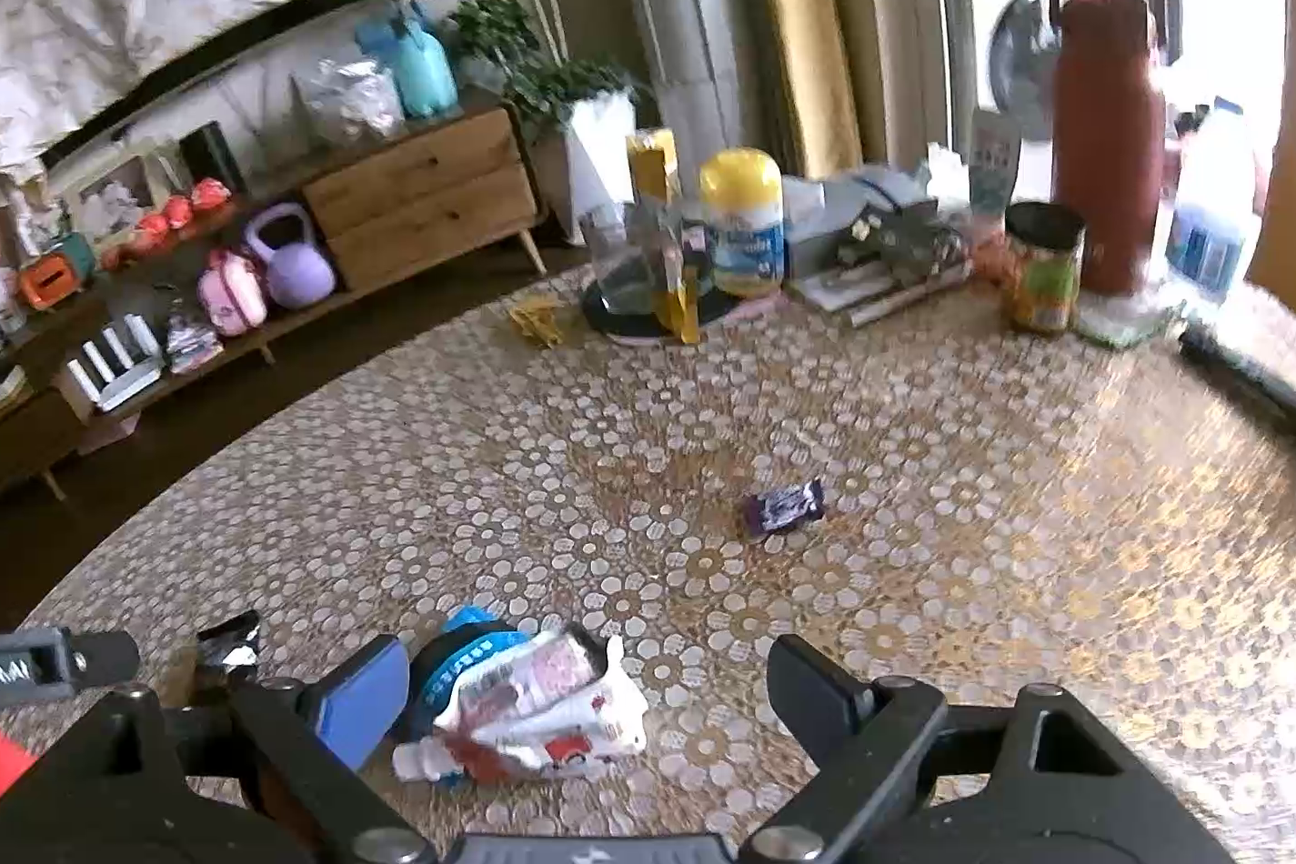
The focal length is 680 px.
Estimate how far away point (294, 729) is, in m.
0.08
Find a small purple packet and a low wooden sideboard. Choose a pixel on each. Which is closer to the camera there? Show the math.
Small purple packet: pixel (779, 510), depth ≈ 35.1 cm
Low wooden sideboard: pixel (401, 206), depth ≈ 144.1 cm
Comparison: 35.1 < 144.1
Closer: small purple packet
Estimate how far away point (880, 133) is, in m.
1.35
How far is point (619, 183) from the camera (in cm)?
160.6
